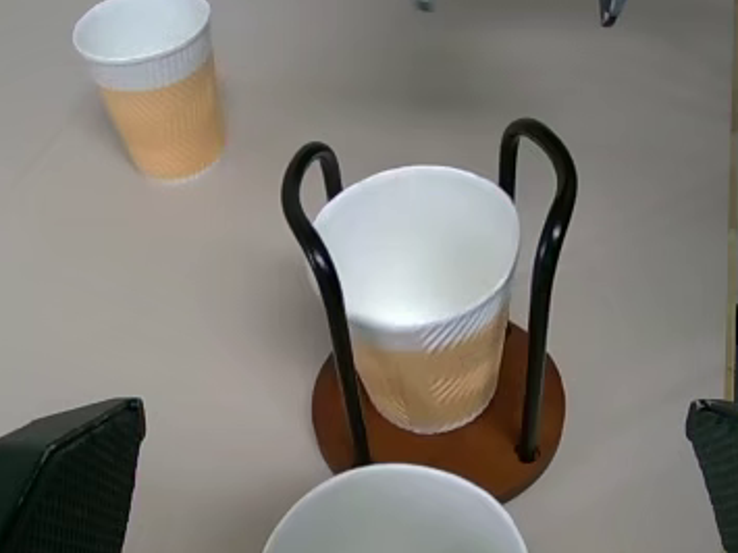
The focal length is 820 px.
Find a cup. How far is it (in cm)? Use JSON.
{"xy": [159, 71], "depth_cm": 40.7}
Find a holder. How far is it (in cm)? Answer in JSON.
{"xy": [506, 445], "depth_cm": 32.7}
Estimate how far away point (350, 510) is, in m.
0.250
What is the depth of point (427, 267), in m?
0.281
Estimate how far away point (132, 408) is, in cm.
10.1
